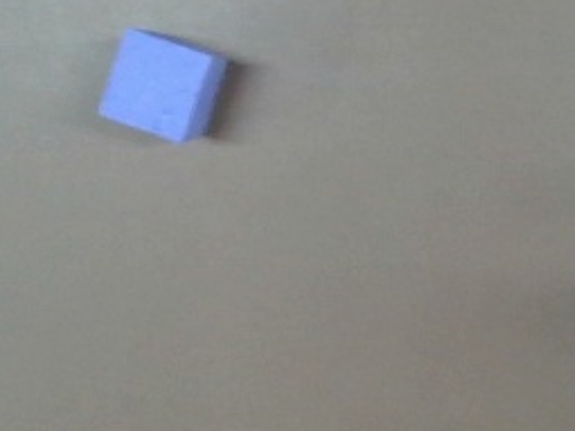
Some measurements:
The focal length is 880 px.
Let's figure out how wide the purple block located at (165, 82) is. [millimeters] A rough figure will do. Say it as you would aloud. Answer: sixty-nine millimetres
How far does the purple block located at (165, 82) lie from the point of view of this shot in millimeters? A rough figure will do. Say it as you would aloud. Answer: five hundred sixty-seven millimetres
